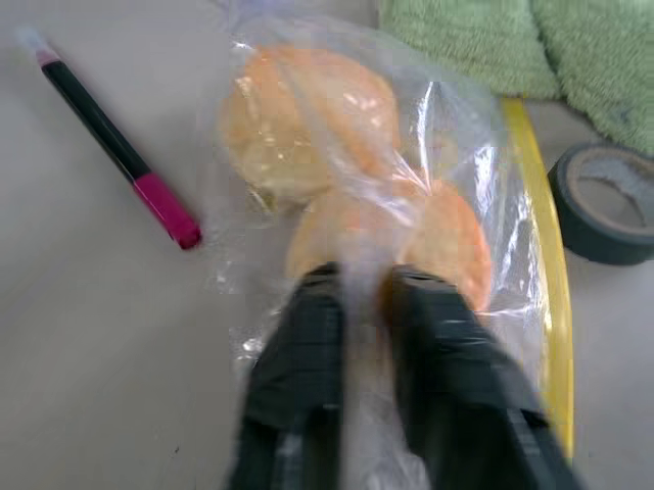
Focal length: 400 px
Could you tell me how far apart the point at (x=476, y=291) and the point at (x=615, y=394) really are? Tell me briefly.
Approximately 7.1 cm.
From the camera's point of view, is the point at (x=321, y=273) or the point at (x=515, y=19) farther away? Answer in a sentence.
The point at (x=515, y=19) is further away.
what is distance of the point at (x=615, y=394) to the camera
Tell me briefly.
12.7 cm, roughly.
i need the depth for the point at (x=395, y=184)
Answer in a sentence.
The camera is 10.6 cm from the point at (x=395, y=184).
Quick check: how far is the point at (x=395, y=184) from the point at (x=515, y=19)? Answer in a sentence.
I get 12.9 cm.
